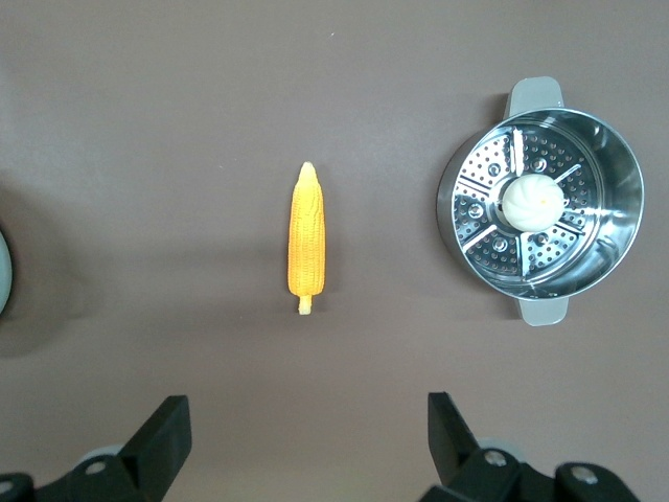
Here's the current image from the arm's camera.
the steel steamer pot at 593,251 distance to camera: 560 millimetres.
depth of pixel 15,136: 563 millimetres.
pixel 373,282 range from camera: 592 millimetres.
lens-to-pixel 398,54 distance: 546 millimetres.
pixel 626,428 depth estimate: 622 millimetres.
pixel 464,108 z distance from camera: 555 millimetres.
